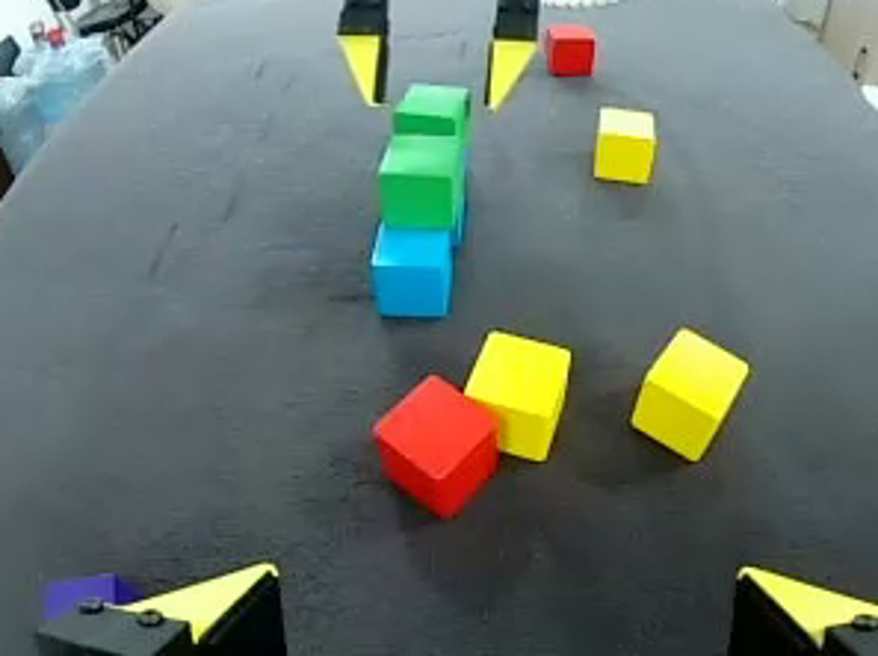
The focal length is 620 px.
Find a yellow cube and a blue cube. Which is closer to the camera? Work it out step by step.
Yellow cube: pixel (696, 379), depth ≈ 21.2 cm
Blue cube: pixel (406, 255), depth ≈ 24.9 cm
Compare the depths: 21.2 < 24.9
Answer: yellow cube
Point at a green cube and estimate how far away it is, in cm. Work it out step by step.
Location: (421, 175)
Edge pixels: (379, 181), (462, 181)
Span in the image = 462 − 379 = 83 px
Actual span ≈ 3.3 cm
Depth = focal length × actual span ÷ span in the image = 620 × 3.3 ÷ 83 = 24.7 cm
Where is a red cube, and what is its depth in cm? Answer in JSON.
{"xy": [433, 438], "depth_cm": 19.6}
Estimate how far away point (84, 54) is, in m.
1.489
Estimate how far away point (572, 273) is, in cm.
28.8
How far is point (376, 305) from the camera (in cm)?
26.3
